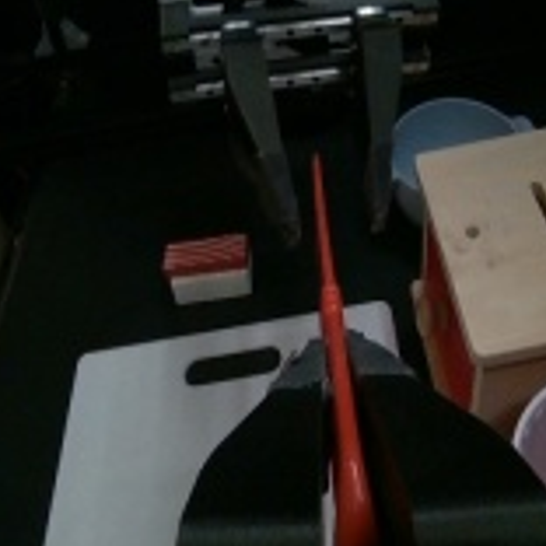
1. Which object, pixel (386, 414) or pixel (71, 421), has more distance to the camera?
pixel (71, 421)
2. Which object, the white cutting board at (141, 519) or pixel (495, 414), has more distance to the camera?
white cutting board at (141, 519)
3. Which object, pixel (106, 173) or pixel (96, 432), has more distance to the camera?
pixel (106, 173)
4. Which object, pixel (36, 355) or pixel (47, 33), has more distance to the camera?
pixel (47, 33)
